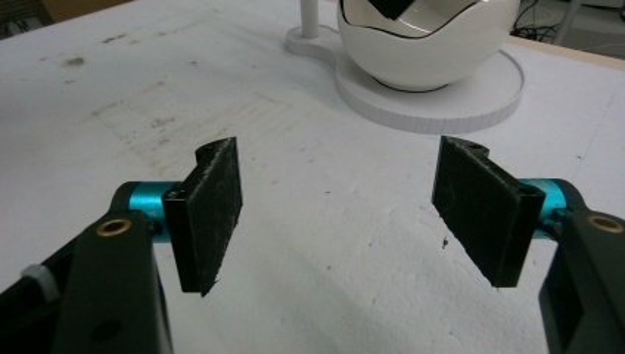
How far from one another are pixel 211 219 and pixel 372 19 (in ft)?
0.888

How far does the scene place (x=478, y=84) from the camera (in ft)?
0.897

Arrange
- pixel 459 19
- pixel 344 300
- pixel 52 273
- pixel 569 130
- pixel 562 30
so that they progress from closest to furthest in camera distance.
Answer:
pixel 52 273 < pixel 344 300 < pixel 459 19 < pixel 569 130 < pixel 562 30

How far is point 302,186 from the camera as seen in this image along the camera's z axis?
21.9 centimetres

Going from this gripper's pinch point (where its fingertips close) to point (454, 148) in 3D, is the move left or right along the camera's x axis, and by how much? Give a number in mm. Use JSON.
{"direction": "right", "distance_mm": 35}

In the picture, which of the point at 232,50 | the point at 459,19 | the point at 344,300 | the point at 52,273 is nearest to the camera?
the point at 52,273

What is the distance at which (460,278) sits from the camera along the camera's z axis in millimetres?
165

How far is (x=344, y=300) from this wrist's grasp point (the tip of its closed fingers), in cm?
7.5

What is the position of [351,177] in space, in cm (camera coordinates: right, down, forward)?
(2.7, 0.1, 22.1)

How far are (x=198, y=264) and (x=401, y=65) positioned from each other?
0.689 ft

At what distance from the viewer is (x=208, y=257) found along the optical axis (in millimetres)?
83

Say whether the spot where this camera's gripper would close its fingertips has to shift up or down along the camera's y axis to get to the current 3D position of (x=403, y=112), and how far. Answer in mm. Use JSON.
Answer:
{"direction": "up", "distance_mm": 56}

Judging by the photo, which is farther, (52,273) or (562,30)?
(562,30)

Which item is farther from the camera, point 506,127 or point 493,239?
point 506,127

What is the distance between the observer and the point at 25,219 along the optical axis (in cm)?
21.6

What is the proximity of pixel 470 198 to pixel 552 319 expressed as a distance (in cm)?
3.4

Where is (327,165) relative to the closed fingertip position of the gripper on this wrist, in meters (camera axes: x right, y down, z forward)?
(0.003, -0.014, 0.119)

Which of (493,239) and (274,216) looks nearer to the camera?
(493,239)

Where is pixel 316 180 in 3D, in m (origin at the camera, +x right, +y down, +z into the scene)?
(0.003, 0.003, 0.222)

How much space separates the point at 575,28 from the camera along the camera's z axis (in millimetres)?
1654

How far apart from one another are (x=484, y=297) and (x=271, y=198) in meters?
0.133

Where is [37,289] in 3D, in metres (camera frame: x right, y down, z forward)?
(-0.053, 0.022, 0.062)

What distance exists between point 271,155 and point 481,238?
0.177 metres

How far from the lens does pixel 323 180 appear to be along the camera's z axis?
221mm

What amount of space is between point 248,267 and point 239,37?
33.4cm

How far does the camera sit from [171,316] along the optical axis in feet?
0.530

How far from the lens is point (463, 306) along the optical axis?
0.509 ft
